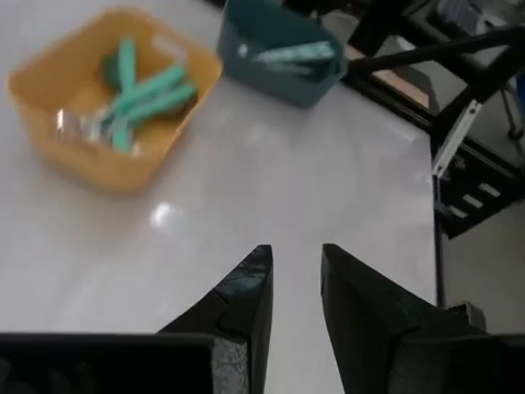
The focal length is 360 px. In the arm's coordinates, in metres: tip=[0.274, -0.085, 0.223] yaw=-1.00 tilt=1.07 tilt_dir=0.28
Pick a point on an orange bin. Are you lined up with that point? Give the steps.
Orange bin: at (49, 120)
Where the gripper would land, going straight down: (136, 387)
Offset right in the picture ~ -0.121 m
Offset up in the picture ~ 0.176 m
Picture right, in the arm's axes = (cos(yaw), sin(yaw)) = (cos(-1.00), sin(-1.00)) = (0.540, -0.841)
Picture up, in the arm's axes = (-sin(yaw), cos(yaw)) = (0.841, 0.540)
Move = offset right * picture right + offset up * picture up = -0.121 * (0.540, -0.841) + 0.176 * (0.841, 0.540) = (0.083, 0.197) m
New position = tip + move = (0.274, -0.085) + (0.083, 0.197) = (0.357, 0.112) m
Distance to move = sqrt(0.083**2 + 0.197**2) = 0.214 m
Lined up (within 0.02 m)? 0.214 >= 0.02, so no
